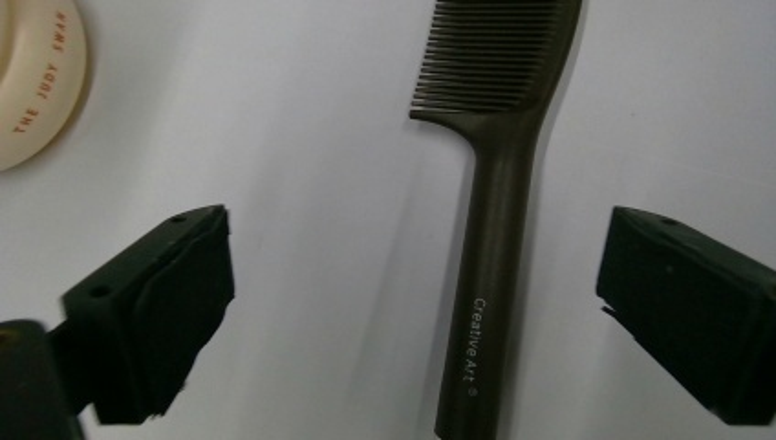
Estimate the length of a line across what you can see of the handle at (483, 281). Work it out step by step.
Real span ≈ 1.8 cm
Edge pixels: (459, 278), (516, 285)
Apparent span = √((516 - 459)² + (285 - 278)²) = 57 px
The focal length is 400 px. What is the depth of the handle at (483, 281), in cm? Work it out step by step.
Depth = focal length × real span / apparent span = 400 × 1.8 / 57 = 12.6 cm
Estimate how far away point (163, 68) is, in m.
0.175
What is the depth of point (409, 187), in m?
0.150
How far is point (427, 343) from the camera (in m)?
0.143
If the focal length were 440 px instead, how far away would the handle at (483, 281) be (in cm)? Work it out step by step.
Depth = focal length × real span / apparent span = 440 × 1.8 / 57 = 13.9 cm
